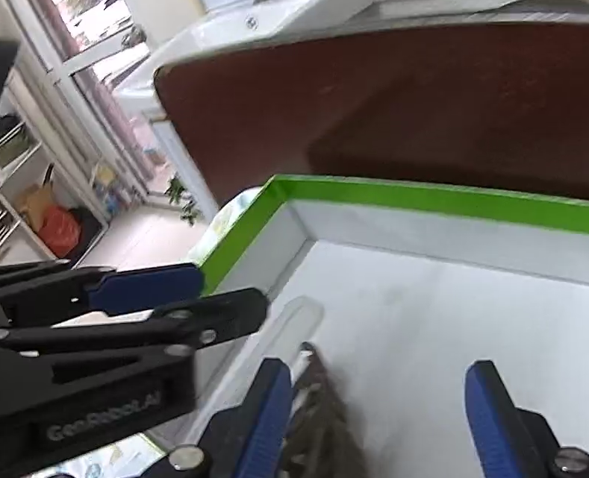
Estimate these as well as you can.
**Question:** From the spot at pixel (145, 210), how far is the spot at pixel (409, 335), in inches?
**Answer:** approx 82.9 inches

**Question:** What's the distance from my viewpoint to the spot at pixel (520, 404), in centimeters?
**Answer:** Maybe 22.0 centimeters.

